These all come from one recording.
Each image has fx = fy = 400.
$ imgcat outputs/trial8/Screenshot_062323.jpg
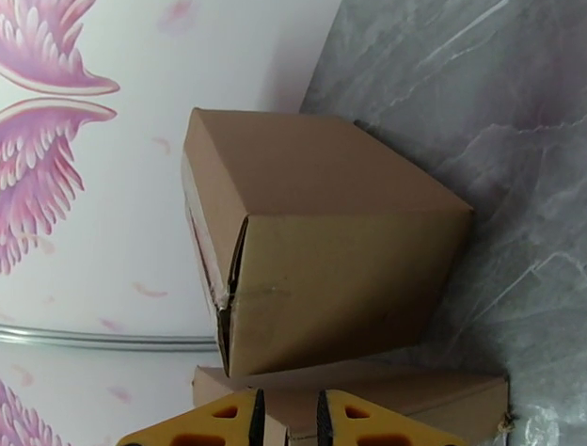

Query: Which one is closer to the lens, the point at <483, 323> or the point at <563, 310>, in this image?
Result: point at <563, 310>
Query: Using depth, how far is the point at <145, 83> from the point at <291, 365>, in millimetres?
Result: 409
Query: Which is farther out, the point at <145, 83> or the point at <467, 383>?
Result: point at <145, 83>
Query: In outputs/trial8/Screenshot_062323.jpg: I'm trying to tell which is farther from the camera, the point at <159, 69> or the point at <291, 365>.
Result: point at <159, 69>
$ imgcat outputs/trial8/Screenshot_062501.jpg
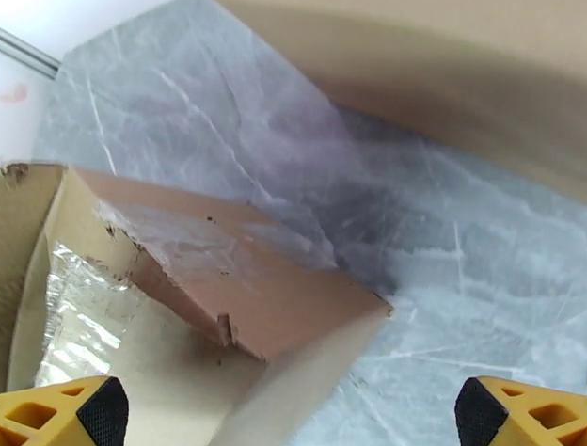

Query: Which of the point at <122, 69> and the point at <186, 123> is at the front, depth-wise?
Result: point at <186, 123>
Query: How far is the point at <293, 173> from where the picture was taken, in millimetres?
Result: 327
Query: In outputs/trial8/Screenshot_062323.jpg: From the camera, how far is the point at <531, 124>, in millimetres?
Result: 221
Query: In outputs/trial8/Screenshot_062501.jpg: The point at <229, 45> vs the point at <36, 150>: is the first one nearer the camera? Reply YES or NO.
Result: YES
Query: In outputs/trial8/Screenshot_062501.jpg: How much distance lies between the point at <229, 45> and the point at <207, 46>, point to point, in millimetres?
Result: 33
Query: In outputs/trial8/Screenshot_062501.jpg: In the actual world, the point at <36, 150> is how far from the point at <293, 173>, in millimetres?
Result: 505
